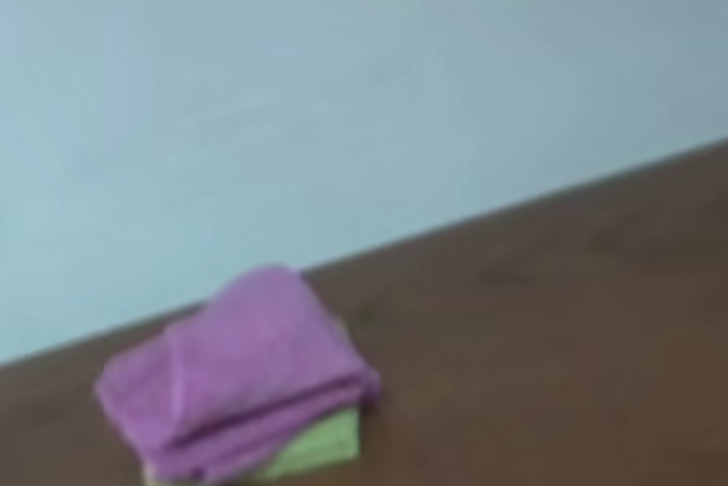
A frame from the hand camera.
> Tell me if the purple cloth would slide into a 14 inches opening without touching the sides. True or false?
true
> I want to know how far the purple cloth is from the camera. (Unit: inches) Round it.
19
